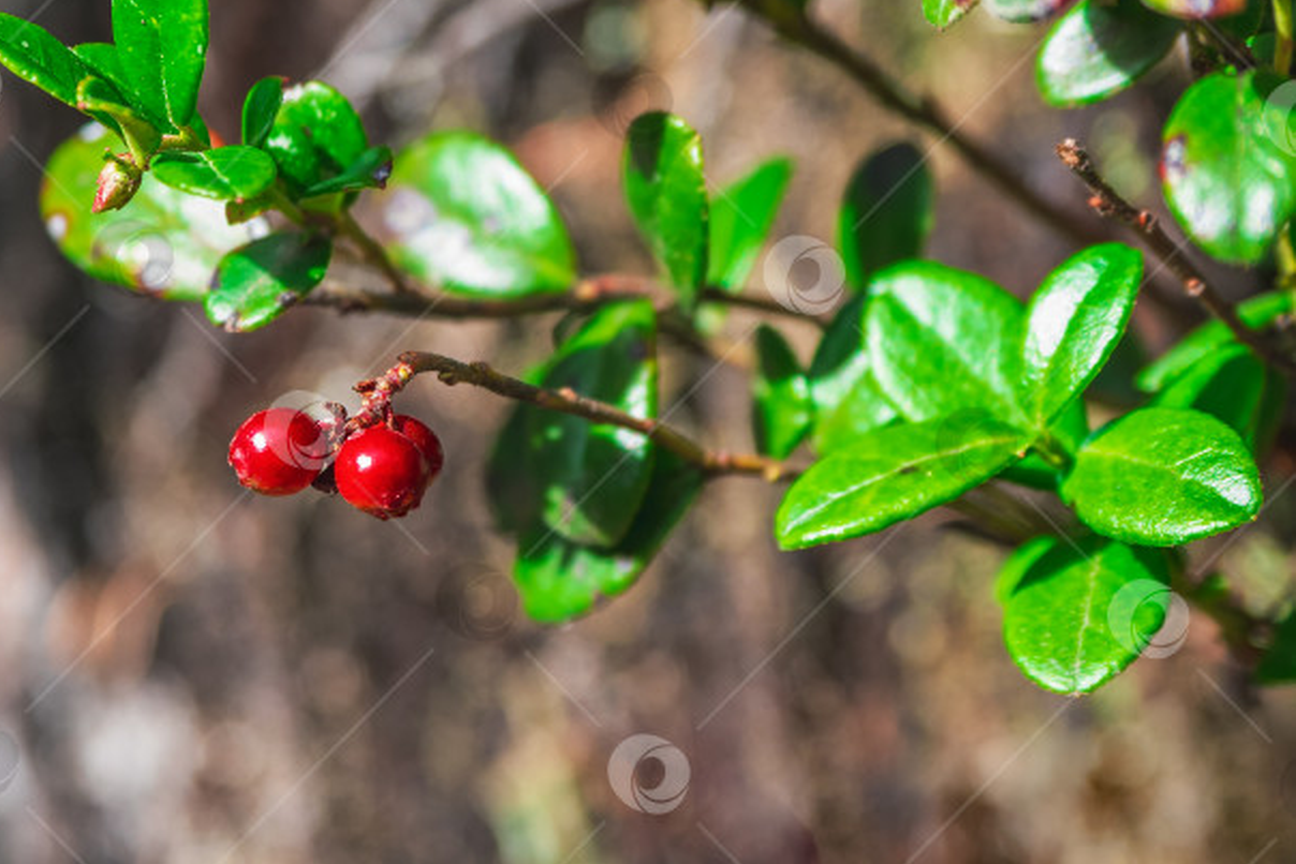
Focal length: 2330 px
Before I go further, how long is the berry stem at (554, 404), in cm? Around 3.3 centimeters.
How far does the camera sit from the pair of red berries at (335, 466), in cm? Around 17.6 centimeters.
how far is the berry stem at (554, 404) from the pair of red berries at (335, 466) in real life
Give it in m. Around 0.017 meters.
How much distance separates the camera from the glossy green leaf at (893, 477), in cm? Around 16.6 centimeters.
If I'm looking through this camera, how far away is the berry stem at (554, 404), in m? Around 0.177 meters.
